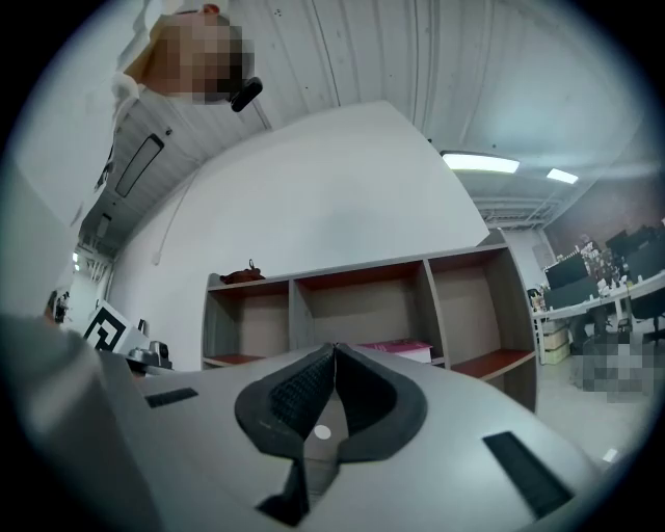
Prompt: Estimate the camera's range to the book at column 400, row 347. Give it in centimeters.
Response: Roughly 26.3 cm.

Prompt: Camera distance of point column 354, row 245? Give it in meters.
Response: Roughly 0.513 m.

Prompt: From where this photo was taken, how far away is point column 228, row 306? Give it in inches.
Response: Roughly 19.4 in.

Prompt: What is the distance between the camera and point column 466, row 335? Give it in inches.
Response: Roughly 13.1 in.

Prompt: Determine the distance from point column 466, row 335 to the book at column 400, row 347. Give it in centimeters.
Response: Roughly 24.7 cm.

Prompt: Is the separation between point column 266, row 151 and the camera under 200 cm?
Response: Yes.

